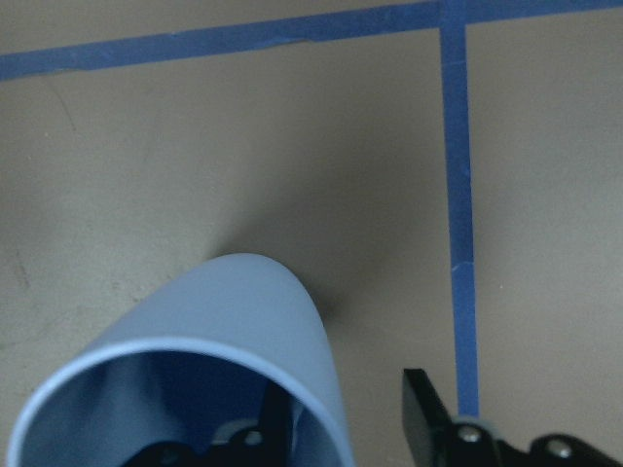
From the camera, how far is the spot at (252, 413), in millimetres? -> I'd say 202 mm.
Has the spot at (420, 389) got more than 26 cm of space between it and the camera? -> No.
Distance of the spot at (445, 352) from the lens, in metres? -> About 0.207 m from the camera.
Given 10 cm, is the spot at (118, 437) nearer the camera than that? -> No.
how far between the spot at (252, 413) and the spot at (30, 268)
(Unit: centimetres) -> The distance is about 11.7 cm.
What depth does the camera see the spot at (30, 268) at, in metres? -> Close to 0.198 m.
